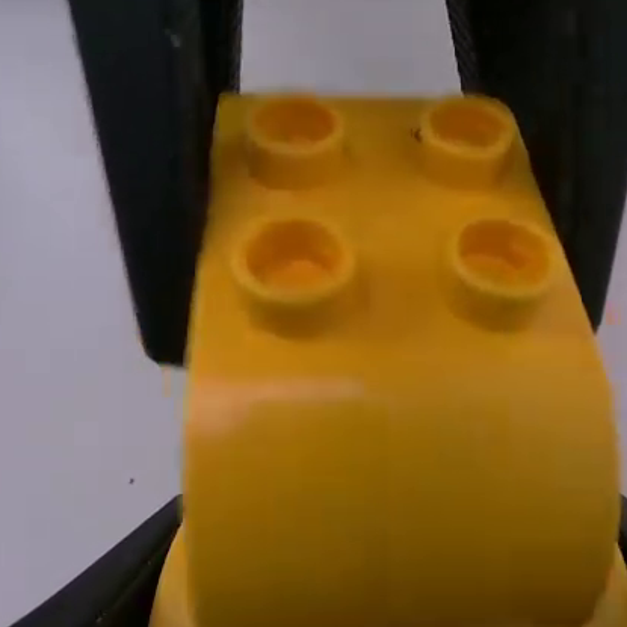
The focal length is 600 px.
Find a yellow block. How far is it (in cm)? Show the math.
Pixel: (404, 499)
Edges: (187, 379), (604, 368)
Span in the image = √((604 - 187)² + (379 - 368)²) = 417 px
Physical span ≈ 3.1 cm
Distance from the camera = focal length · physical span / span in the image = 600 · 3.1 / 417 = 4.5 cm
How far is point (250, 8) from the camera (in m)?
0.209
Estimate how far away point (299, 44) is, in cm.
19.5
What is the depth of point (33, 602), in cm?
9.6
